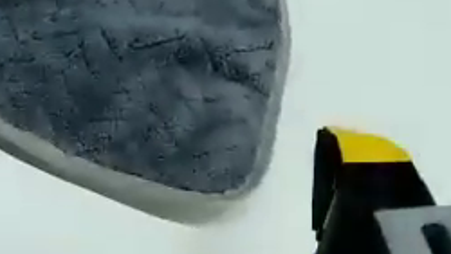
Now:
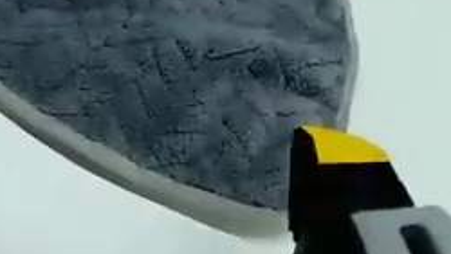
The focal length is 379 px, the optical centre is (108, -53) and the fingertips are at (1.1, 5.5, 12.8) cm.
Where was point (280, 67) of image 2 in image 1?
[207, 54]
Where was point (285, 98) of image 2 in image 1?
[213, 83]
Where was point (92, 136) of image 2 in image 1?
[20, 125]
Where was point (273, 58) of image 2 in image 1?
[199, 45]
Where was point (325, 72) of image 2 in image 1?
[254, 58]
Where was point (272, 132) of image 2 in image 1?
[199, 118]
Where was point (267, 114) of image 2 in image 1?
[194, 100]
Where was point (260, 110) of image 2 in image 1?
[187, 96]
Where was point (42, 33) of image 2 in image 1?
out of view
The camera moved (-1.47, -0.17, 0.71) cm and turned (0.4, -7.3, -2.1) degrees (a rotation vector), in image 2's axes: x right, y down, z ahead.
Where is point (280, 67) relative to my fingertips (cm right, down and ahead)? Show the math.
Same point in image 1: (207, 54)
Lens distortion: too large to triangulate
Depth ≈ 17.6 cm
Right of the camera ≈ 9.0 cm
Down from the camera ≈ 6.3 cm
Offset = (right, down, depth) - fingertips = (9.0, 6.3, 17.6) - (1.1, 5.5, 12.8) = (7.9, 0.8, 4.8) cm
Between the fingers? no
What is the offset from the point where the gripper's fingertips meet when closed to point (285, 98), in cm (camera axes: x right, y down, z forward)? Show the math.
Same point in image 1: (213, 83)
Lens distortion: too large to triangulate
Depth ≈ 15.9 cm
Right of the camera ≈ 8.6 cm
Down from the camera ≈ 7.3 cm
Offset = (right, down, depth) - fingertips = (8.6, 7.3, 15.9) - (1.1, 5.5, 12.8) = (7.5, 1.8, 3.1) cm
Between the fingers? no
